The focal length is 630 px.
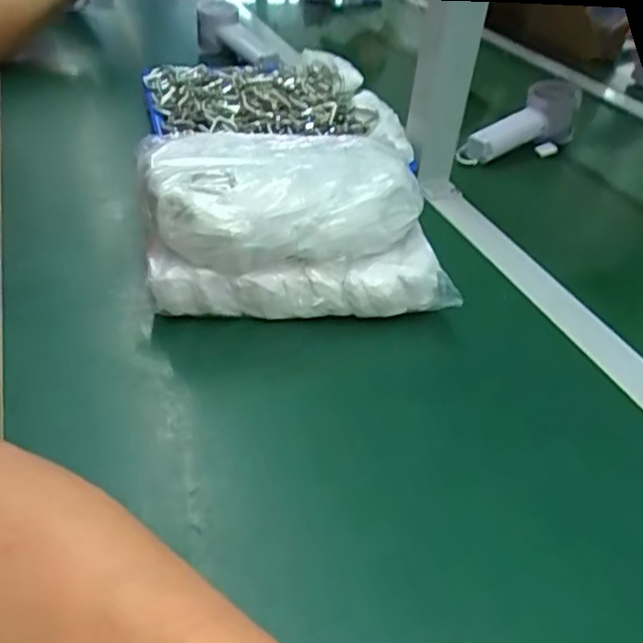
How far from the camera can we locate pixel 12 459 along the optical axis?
277mm

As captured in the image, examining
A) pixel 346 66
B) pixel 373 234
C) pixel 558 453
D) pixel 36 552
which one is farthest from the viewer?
pixel 346 66

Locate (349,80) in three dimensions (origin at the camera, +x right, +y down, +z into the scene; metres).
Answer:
(0.030, -0.256, 0.672)

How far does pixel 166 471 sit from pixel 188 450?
2.0 cm

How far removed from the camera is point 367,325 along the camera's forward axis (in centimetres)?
47.4

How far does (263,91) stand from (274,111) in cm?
3.6

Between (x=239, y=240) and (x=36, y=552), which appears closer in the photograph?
(x=36, y=552)

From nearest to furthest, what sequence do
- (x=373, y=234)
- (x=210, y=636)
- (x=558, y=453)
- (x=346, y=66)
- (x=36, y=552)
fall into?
(x=210, y=636) < (x=36, y=552) < (x=558, y=453) < (x=373, y=234) < (x=346, y=66)

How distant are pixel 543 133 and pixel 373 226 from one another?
1.384ft

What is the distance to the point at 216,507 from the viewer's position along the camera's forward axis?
0.345 m

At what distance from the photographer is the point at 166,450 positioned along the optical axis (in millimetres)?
372

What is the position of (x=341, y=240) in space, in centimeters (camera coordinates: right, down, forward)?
(1.4, -5.6, 43.8)

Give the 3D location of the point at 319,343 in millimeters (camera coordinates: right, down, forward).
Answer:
(-2, 16, 459)

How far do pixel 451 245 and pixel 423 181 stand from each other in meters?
0.182

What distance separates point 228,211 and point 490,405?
0.221m

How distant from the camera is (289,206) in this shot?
1.378ft

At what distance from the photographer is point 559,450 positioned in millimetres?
410

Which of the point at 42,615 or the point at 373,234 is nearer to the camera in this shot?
the point at 42,615

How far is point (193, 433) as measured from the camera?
0.386 metres

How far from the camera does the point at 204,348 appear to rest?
0.452 m

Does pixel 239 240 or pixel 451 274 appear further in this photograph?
pixel 451 274

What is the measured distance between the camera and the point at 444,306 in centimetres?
46.6

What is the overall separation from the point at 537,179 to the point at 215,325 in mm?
491
